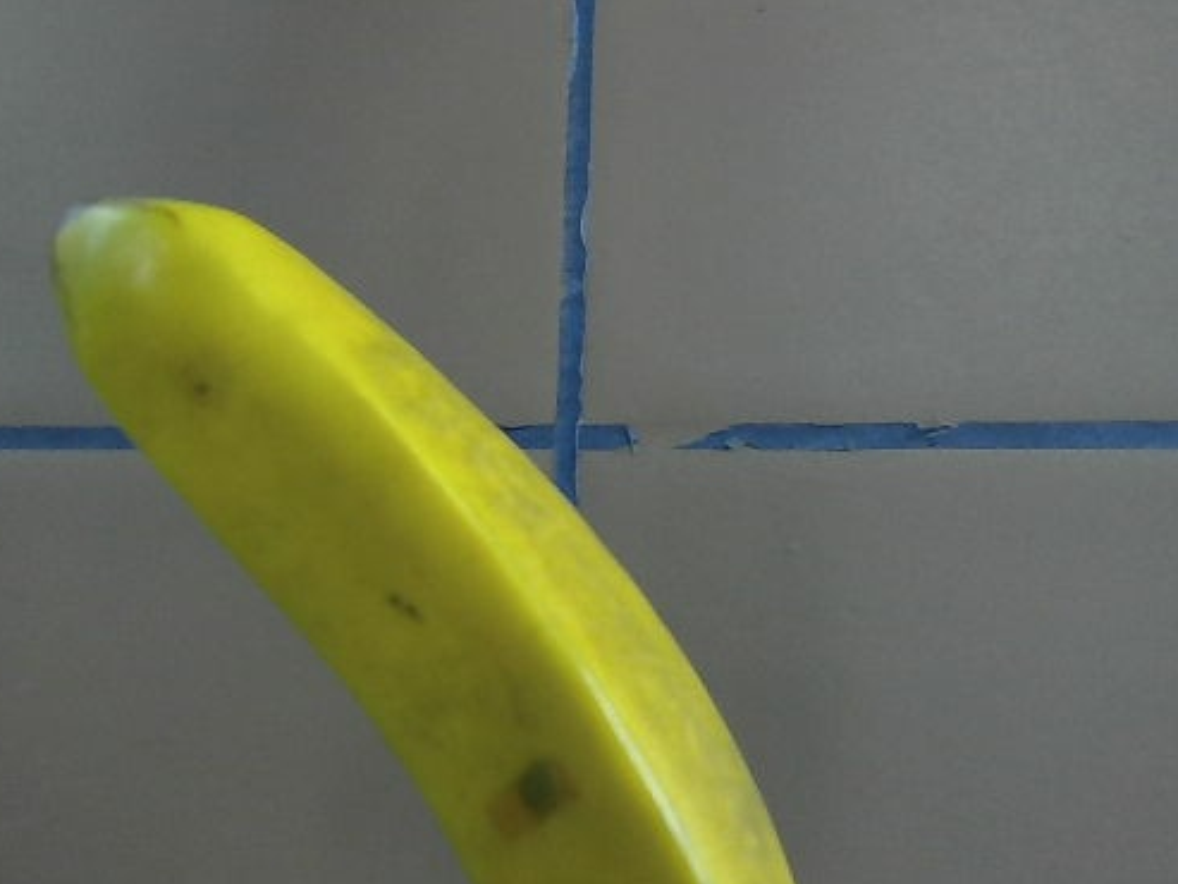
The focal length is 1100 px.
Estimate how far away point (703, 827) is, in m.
0.113
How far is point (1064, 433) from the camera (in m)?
0.382
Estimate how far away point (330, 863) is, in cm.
37.1
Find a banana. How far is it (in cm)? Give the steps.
Location: (545, 713)
Edge pixels: (348, 682), (582, 521)
Span in the image = sqrt((582 - 348)**2 + (682 - 521)**2) = 284 px
True span ~ 3.2 cm
Depth = focal length * true span / span in the image = 1100 * 3.2 / 284 = 12.4 cm
